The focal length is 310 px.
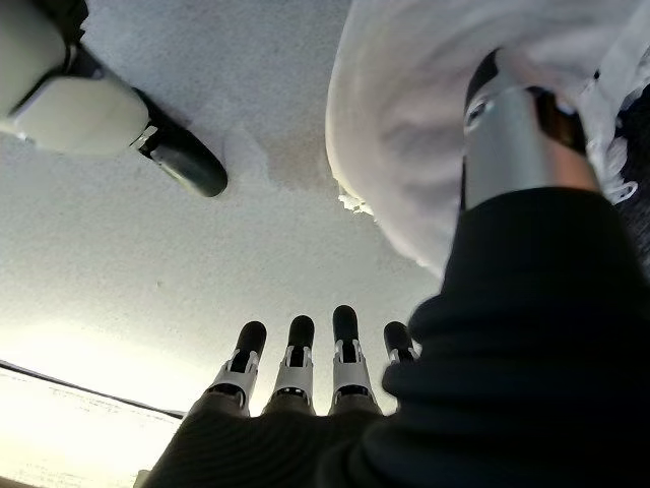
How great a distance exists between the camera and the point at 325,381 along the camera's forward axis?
0.598 meters

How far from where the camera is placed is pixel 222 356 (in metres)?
0.557

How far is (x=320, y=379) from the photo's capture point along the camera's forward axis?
597 millimetres

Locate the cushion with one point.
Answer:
(406, 133)
